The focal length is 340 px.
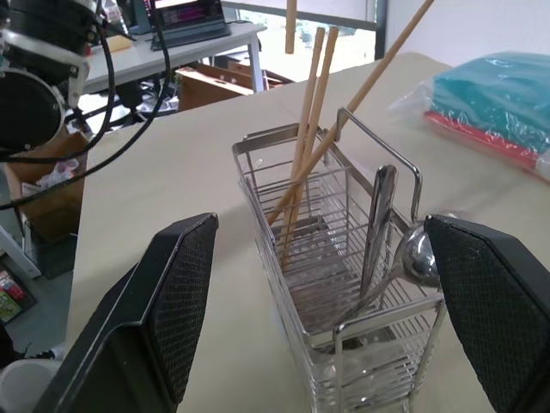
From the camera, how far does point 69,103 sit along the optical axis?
0.291 m

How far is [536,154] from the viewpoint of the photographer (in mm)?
420

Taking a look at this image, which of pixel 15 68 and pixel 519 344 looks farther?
pixel 15 68

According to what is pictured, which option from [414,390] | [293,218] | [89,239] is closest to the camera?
[414,390]

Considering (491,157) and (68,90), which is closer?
(68,90)

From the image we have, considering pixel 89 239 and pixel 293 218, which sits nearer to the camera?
pixel 293 218

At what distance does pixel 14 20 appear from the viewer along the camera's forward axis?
0.260 metres

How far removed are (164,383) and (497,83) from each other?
59.4 cm

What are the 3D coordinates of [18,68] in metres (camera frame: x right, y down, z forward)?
(-0.199, -0.110, 0.264)

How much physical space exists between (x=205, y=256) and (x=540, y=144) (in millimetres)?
497

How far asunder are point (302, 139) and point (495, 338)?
0.833ft

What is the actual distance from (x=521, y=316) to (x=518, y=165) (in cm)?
50.9

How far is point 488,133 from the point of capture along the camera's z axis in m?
0.468

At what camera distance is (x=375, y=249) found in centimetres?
21.3

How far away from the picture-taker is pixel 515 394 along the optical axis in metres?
0.064

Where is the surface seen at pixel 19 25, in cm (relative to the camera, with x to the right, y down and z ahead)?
(-19.7, -14.2, 26.1)

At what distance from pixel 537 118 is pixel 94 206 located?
0.638m

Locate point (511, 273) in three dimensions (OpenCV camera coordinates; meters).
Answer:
(0.047, 0.013, 0.065)

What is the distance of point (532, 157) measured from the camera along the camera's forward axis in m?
0.424

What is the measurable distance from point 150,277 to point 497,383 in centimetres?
7.3

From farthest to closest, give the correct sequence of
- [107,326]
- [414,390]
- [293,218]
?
[293,218], [414,390], [107,326]

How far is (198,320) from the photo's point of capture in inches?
3.13

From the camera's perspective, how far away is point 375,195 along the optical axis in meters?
0.195
